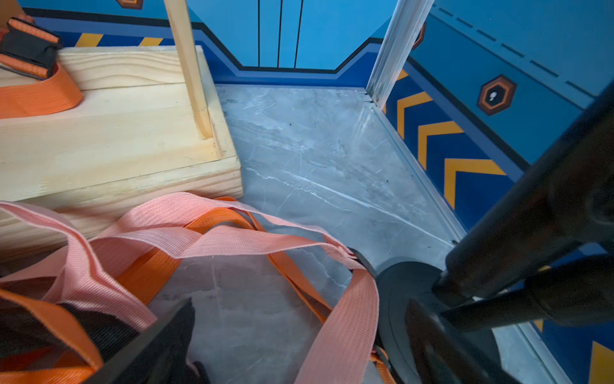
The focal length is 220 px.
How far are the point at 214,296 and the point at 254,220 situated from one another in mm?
71

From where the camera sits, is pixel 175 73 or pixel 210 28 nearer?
pixel 175 73

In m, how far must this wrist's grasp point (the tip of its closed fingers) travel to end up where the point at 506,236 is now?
0.110

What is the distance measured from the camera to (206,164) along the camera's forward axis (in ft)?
0.699

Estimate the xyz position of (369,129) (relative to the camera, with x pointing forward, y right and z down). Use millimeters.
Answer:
(381, 123, -96)

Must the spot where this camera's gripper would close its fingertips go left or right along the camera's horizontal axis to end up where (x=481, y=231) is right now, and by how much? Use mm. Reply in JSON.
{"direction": "right", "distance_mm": 103}

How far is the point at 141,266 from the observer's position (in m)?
0.181

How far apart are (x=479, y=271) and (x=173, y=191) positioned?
0.809 ft

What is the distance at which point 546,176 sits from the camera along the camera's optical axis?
0.093m

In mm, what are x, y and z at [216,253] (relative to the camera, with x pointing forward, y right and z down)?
(168, -66, 48)

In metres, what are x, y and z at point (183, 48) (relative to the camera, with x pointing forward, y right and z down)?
(0.203, -0.110, -0.122)

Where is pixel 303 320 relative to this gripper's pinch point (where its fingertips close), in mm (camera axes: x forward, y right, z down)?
(97, 3, 60)

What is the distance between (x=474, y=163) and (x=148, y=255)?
0.425 metres

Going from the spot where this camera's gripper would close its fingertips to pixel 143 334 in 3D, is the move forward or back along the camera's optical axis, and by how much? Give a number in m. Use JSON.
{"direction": "back", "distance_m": 0.021}

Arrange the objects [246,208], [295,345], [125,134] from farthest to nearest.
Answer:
[125,134], [246,208], [295,345]

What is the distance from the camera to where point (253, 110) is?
363mm

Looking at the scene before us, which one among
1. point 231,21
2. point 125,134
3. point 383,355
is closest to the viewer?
point 383,355

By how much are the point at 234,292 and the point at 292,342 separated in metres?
0.065

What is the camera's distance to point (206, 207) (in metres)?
0.207

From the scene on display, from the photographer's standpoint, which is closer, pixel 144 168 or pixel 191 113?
pixel 144 168

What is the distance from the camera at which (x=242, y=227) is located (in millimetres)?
216

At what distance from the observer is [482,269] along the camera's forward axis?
0.127 m

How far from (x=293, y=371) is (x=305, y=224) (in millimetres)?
125

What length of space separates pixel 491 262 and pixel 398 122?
0.398 metres

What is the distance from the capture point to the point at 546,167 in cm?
9.4

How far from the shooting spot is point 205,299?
0.191 metres

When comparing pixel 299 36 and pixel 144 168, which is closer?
pixel 144 168
